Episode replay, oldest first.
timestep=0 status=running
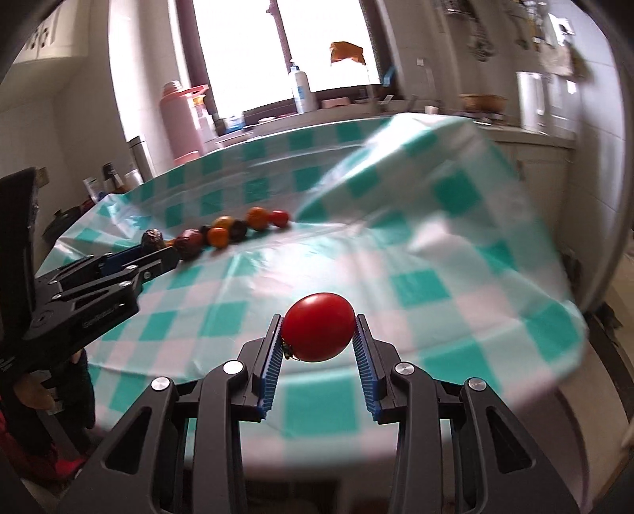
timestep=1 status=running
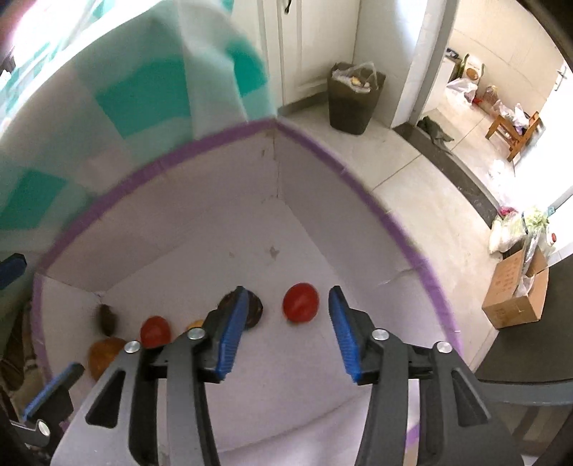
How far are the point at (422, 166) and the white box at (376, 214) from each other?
950 millimeters
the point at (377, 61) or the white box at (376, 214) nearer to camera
the white box at (376, 214)
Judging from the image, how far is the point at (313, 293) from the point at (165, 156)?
171 millimeters
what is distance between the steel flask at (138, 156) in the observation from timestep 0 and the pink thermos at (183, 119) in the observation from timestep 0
220 millimeters
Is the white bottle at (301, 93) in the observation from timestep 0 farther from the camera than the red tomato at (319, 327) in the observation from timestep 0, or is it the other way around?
the white bottle
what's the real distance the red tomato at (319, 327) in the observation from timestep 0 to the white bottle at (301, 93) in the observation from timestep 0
1155 millimeters
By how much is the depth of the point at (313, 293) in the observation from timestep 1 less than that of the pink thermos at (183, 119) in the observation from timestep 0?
442 millimeters
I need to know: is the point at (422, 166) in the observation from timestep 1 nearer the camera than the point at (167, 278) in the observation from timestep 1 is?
nope
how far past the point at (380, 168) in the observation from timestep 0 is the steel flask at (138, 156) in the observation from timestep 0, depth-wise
292 millimeters
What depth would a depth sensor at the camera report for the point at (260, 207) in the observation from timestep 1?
253 millimeters
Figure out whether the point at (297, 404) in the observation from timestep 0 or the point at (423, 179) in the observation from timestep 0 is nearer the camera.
the point at (297, 404) in the observation from timestep 0
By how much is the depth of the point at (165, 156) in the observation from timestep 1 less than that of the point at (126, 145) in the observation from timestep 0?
503 millimeters
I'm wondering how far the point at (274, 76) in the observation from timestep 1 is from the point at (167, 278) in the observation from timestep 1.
861 millimeters
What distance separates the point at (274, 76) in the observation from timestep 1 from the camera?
717 millimeters
